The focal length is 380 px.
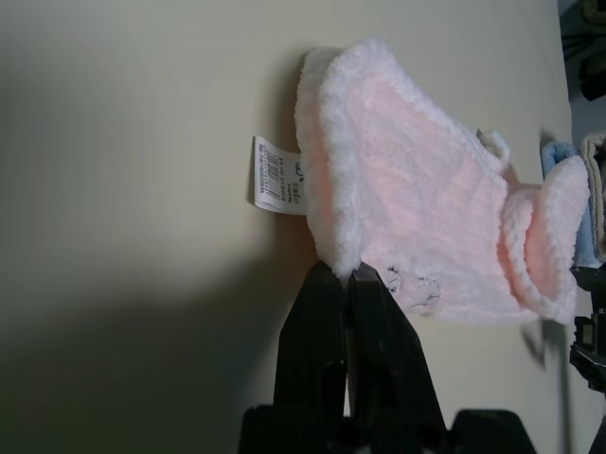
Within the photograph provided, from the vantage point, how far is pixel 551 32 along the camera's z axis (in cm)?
65.6

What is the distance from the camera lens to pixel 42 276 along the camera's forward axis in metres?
0.082

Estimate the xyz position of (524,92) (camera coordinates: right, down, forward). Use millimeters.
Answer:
(267, -170, 453)

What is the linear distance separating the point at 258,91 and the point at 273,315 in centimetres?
7.9

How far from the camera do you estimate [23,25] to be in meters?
0.084

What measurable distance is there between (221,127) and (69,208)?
0.052 m

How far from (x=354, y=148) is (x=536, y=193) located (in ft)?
0.749

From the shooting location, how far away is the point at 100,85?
0.095 metres

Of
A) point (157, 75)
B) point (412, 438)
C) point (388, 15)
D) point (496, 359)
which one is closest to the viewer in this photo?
point (412, 438)

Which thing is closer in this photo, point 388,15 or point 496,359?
point 388,15

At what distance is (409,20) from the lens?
22.9cm

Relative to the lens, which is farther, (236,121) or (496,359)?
(496,359)

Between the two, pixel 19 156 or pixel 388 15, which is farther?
pixel 388 15

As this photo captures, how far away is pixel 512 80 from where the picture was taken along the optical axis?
41.6 cm

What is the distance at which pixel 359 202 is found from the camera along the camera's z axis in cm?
11.6

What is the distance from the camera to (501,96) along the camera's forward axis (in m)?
0.372

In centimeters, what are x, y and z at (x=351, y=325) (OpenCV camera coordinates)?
(1.2, 2.3, 9.2)

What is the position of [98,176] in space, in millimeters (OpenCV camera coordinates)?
(-51, -14, 92)

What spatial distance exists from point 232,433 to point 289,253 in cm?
6.2

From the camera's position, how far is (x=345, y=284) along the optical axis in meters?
0.106

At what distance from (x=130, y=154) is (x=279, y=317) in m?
0.072

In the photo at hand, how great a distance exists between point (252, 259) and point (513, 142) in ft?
1.216

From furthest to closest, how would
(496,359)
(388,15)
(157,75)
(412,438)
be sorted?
(496,359)
(388,15)
(157,75)
(412,438)
